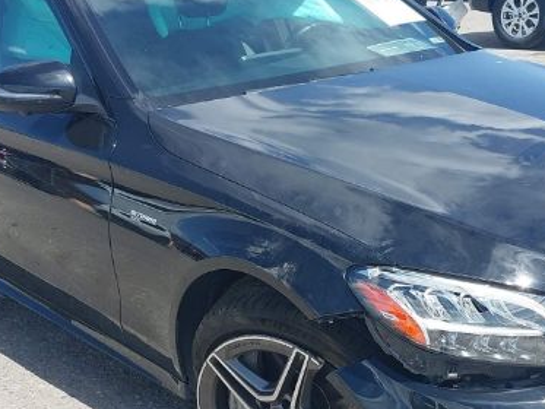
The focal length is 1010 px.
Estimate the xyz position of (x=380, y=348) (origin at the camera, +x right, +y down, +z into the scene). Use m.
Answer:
(0.27, 0.36, 2.47)

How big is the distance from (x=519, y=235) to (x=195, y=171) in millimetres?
998

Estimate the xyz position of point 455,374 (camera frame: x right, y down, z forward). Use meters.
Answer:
(0.44, 0.41, 2.38)

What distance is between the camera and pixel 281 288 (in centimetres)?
266

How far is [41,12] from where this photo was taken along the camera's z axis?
3735 millimetres

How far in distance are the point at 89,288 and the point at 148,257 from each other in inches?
17.4

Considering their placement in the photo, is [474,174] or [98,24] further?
[98,24]

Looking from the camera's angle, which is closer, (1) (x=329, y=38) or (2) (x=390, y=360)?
(2) (x=390, y=360)

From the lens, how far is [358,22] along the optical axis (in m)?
4.03

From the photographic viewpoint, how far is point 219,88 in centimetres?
341

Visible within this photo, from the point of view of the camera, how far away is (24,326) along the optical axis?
450 cm

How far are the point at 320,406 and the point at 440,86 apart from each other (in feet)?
4.29

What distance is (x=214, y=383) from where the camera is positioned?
3.04 meters

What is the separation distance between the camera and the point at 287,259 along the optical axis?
267 cm

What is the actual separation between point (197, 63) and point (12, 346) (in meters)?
1.59

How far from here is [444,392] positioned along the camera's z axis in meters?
2.37

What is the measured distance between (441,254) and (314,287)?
13.4 inches

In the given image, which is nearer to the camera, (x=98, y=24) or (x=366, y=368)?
(x=366, y=368)

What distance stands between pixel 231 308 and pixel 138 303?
0.50 m

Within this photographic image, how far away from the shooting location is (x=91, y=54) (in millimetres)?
3424

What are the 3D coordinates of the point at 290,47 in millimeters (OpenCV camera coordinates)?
(66, -572, 3730)

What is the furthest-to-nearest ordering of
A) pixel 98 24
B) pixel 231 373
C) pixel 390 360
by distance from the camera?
pixel 98 24 > pixel 231 373 > pixel 390 360

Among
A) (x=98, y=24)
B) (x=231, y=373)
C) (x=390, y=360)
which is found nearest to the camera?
(x=390, y=360)
